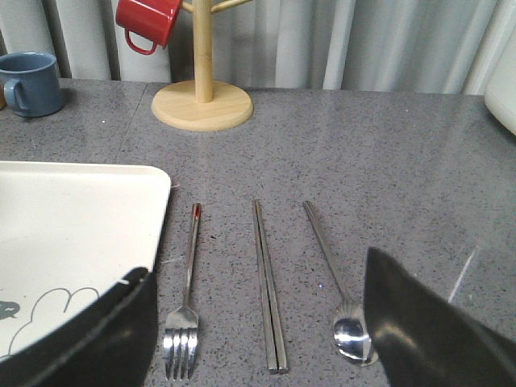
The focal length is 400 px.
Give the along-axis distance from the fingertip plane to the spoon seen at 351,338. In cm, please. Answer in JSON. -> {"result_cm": 14.5}
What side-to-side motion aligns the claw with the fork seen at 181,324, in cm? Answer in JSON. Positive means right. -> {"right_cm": -6.0}
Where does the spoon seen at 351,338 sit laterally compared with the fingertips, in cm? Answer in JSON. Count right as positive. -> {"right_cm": 6.9}
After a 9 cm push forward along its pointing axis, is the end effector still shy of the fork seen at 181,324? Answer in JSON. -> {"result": true}
